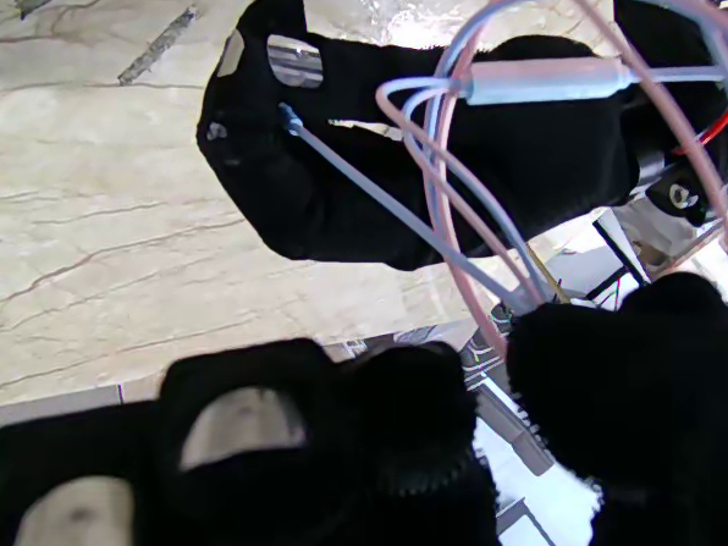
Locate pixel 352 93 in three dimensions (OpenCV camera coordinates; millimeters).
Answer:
(-2, -51, 196)

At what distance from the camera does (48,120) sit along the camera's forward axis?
0.323m

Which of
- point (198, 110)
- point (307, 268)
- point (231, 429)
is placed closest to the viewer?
point (231, 429)

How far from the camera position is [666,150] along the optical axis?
0.229m

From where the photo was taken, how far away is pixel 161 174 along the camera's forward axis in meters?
0.395

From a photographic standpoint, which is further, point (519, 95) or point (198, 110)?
point (198, 110)

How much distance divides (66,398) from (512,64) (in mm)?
475

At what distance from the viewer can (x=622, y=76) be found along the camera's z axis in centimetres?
21.2

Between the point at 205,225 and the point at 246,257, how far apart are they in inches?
2.54

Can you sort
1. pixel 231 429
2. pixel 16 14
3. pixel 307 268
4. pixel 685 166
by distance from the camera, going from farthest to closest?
pixel 307 268 → pixel 16 14 → pixel 685 166 → pixel 231 429

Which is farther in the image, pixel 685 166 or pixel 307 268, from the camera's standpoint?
pixel 307 268

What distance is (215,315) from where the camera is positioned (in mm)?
571

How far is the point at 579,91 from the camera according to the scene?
20.4 cm

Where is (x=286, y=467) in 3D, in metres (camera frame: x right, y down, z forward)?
(-0.009, 0.022, 0.076)

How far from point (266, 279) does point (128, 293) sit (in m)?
0.121

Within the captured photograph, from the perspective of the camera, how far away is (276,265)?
553 millimetres

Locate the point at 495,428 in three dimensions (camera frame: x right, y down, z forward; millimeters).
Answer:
(237, 277, 1159)

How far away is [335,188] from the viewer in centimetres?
19.9

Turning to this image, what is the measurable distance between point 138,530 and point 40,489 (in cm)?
1.4

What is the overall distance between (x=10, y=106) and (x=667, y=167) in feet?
0.891

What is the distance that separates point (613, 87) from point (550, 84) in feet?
0.089

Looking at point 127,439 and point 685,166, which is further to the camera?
point 685,166

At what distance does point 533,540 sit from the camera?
956 millimetres
